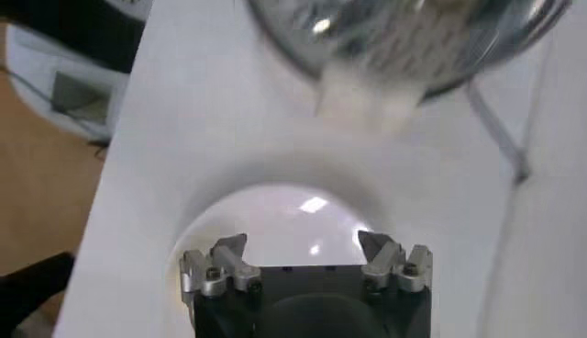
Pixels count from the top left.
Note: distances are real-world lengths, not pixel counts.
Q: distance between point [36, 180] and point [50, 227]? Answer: 18.7 cm
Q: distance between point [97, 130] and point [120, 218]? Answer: 66.5 cm
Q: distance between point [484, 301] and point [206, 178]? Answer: 45.1 cm
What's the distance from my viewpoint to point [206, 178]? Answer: 42.8 cm
